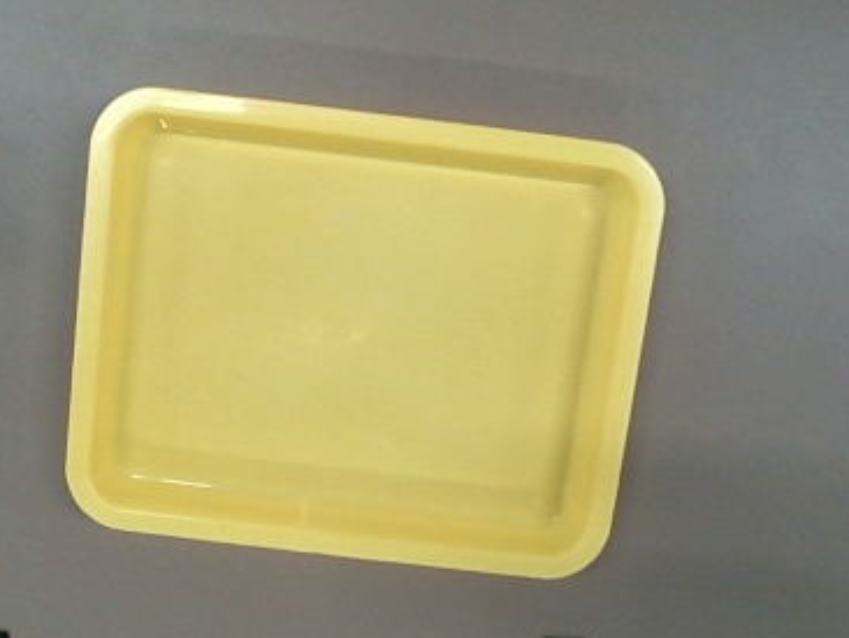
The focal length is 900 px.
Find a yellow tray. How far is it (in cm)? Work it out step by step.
Pixel: (365, 323)
Edge pixels: (79, 301), (636, 369)
Size in pixels = √((636 − 79)² + (369 − 301)²) = 561 px
Physical size ≈ 33.4 cm
Depth = focal length × physical size ÷ size in pixels = 900 × 33.4 ÷ 561 = 53.6 cm
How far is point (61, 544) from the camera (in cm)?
58.1
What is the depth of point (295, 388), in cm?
56.4
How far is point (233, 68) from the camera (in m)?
0.534
